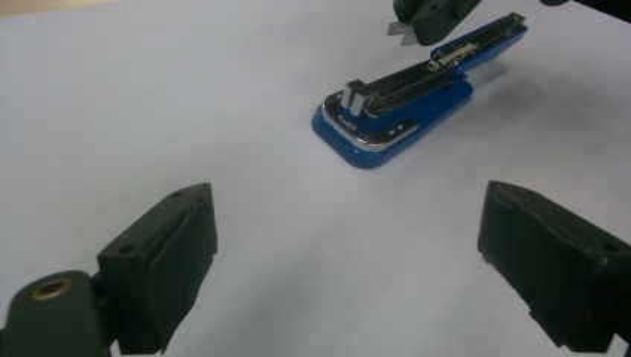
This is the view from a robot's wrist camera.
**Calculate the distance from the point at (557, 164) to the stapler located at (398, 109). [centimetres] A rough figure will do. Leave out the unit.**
13

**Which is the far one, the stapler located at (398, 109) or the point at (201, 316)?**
stapler located at (398, 109)

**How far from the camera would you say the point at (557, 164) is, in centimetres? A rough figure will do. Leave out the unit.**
23

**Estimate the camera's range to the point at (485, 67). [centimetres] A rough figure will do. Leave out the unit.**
30

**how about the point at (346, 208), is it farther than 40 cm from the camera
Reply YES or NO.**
NO.

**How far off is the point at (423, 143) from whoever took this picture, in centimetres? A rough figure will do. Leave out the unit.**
22

